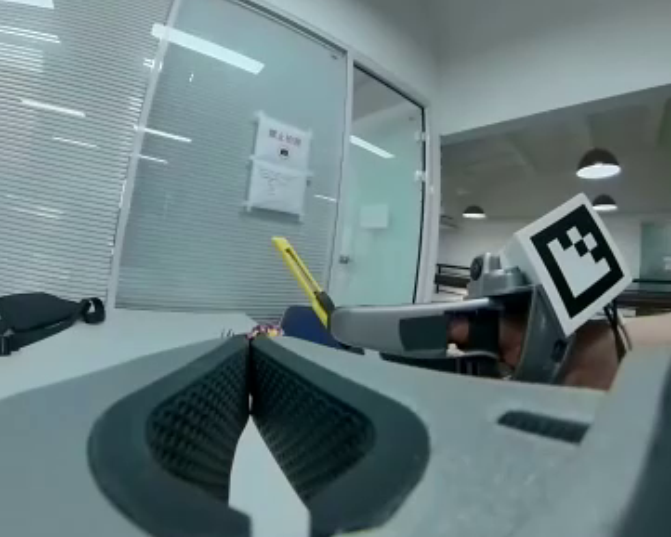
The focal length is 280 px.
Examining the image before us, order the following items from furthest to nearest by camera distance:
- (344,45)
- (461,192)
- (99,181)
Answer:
(461,192), (344,45), (99,181)

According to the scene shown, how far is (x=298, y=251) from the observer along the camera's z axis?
141.8 centimetres

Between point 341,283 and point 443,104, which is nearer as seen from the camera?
point 341,283

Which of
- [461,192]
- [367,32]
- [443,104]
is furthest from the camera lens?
[461,192]

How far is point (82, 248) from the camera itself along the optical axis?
29.65 inches

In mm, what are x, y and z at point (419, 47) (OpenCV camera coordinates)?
(849, -1800, 2008)

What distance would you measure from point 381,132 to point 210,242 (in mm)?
1379

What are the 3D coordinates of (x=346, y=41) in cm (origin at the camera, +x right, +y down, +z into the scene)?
(16.7, -141.2, 146.9)

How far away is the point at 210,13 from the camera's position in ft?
2.926

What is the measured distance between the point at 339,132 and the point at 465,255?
522.4 centimetres

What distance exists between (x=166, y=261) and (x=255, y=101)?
0.857 metres

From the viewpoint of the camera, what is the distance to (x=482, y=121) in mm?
1967

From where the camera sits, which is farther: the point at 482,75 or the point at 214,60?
the point at 482,75

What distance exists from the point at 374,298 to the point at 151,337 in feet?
4.652

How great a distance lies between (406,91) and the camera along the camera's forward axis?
1.893 metres

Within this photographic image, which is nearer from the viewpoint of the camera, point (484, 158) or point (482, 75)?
point (482, 75)

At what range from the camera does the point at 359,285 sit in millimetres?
1801

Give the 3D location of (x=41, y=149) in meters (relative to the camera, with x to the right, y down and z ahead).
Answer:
(-1.021, -0.383, 0.571)

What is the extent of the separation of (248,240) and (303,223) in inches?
12.59

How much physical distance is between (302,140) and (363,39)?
1000 mm

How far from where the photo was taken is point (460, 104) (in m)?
2.078

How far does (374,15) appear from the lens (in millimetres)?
1630

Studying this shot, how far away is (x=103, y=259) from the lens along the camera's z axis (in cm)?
81.4
